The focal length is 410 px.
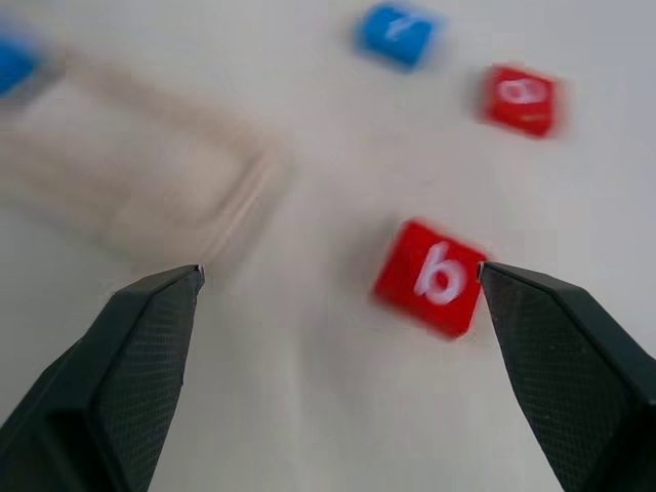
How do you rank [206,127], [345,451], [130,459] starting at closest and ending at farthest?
1. [130,459]
2. [345,451]
3. [206,127]

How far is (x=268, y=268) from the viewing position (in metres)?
0.143

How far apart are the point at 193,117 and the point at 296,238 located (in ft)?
0.221

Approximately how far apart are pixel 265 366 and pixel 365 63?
14.3cm

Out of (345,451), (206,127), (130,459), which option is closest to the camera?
(130,459)

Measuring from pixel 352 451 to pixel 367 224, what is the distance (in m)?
0.076

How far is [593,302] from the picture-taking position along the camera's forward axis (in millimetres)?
72

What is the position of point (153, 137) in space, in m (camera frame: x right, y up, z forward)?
(-0.066, 0.042, 0.157)

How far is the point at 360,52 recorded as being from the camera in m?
0.191

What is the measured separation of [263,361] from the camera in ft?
0.426

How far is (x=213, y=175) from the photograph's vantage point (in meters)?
0.154

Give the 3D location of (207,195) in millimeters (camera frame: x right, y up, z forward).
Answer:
(-43, 19, 150)

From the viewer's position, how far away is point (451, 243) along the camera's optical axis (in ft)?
0.451

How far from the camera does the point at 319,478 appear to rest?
0.117m

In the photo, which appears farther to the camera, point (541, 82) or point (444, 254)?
point (541, 82)

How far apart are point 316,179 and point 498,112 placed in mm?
88

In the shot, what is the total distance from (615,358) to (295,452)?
9.0cm

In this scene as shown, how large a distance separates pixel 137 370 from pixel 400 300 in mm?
85

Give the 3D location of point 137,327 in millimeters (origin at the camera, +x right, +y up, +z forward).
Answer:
(-30, -13, 66)

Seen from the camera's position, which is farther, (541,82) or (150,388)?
(541,82)

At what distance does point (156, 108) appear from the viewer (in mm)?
163

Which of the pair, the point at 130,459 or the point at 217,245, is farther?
the point at 217,245

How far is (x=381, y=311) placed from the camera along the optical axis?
0.460 ft
